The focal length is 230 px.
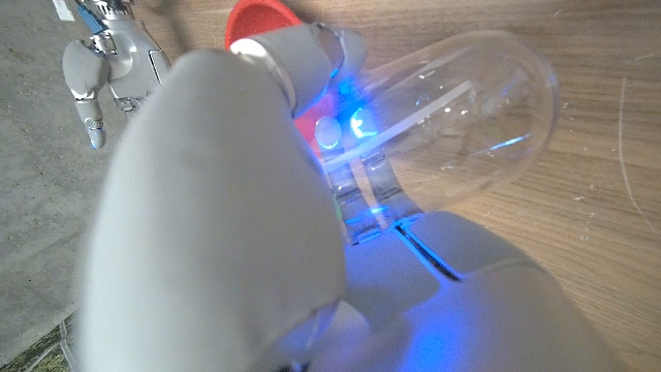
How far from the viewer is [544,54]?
0.519 ft

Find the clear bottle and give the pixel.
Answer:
[455,114]

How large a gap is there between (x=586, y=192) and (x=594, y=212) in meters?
0.02

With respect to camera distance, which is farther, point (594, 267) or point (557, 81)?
point (594, 267)

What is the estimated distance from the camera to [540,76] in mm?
160

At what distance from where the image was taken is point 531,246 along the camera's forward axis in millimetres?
228

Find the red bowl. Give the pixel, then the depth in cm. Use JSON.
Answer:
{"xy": [263, 20], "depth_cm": 25.2}

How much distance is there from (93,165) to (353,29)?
901mm

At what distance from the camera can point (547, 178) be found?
0.632ft

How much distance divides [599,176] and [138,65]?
1.733 feet

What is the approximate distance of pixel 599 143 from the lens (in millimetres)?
164

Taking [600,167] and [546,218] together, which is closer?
[600,167]

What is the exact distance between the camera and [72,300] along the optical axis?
771mm

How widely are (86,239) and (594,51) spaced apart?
115.1 cm

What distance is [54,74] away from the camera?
0.62 metres

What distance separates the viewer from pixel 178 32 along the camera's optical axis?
1.398 feet

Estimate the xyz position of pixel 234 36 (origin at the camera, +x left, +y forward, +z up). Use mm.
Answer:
(100, 255, 157)

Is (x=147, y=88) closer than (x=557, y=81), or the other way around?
(x=557, y=81)

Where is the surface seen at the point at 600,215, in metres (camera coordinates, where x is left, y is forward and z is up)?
(-0.218, 0.183, -0.017)
